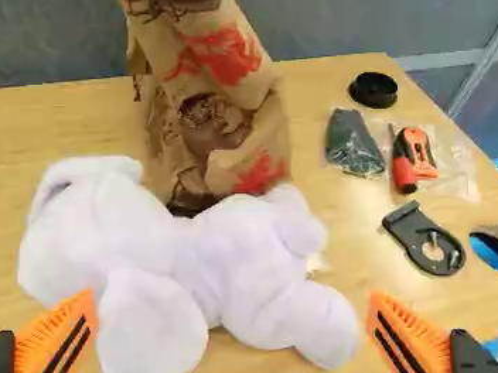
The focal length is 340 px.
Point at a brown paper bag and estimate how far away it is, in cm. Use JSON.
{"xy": [200, 143], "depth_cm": 34.2}
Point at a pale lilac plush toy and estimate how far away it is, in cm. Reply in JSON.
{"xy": [171, 277], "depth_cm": 26.0}
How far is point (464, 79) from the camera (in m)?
0.95
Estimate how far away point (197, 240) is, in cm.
29.5
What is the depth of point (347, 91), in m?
0.66
